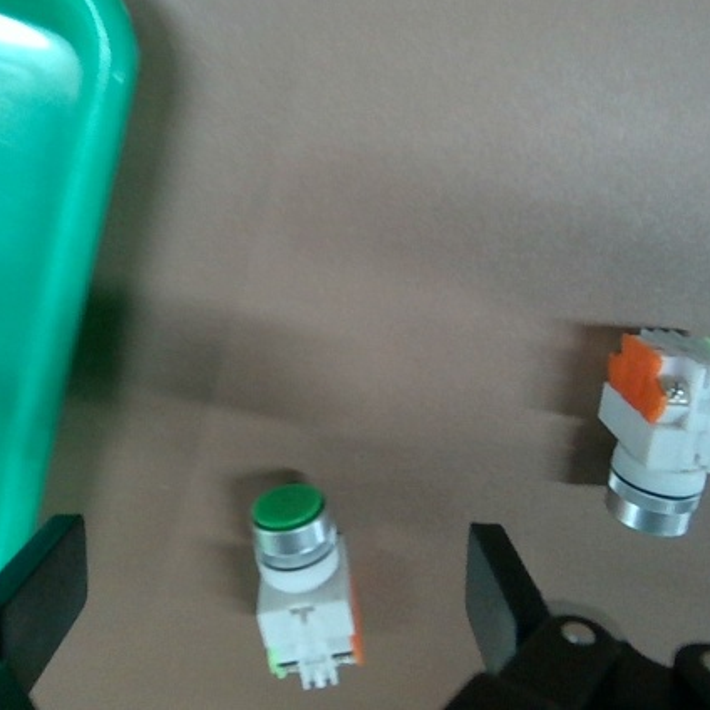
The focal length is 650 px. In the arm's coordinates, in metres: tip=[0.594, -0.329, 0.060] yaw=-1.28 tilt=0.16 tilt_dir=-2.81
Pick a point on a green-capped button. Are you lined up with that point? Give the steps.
Green-capped button: pixel (303, 578)
Where the gripper would land: (287, 442)
Gap right in the picture ≈ 0.005 m
Gap up in the picture ≈ -0.037 m
Picture right, in the arm's axes = (cos(yaw), sin(yaw)) = (cos(-1.28), sin(-1.28)) = (0.287, -0.958)
Picture up, in the arm's axes = (-sin(yaw), cos(yaw)) = (0.958, 0.287)
Move = gap right × picture right + gap up × picture up = 0.005 × (0.287, -0.958) + (-0.037) × (0.958, 0.287) = (-0.034, -0.015) m
Target = tip + move = (0.594, -0.329) + (-0.034, -0.015) = (0.560, -0.344) m
Distance to move = √((-0.034)² + (-0.015)²) = 0.037 m
Lined up (within 0.02 m)? 0.037 ≥ 0.02, so no
